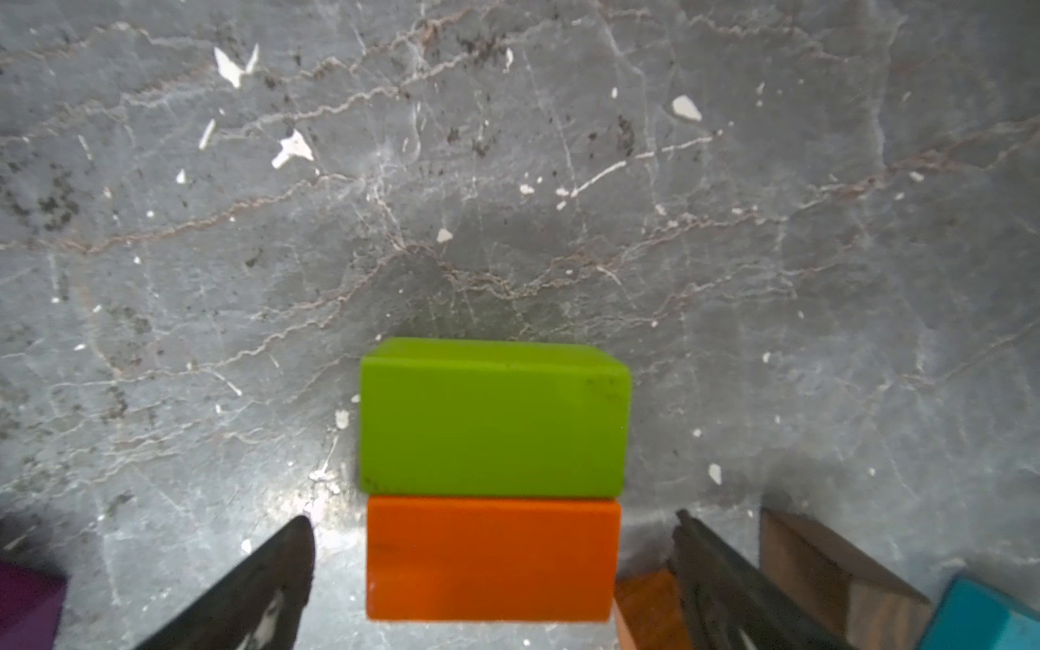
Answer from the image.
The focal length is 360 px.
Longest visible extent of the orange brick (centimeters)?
5.8 centimetres

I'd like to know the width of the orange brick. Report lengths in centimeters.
2.8 centimetres

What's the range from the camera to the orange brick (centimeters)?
8.4 centimetres

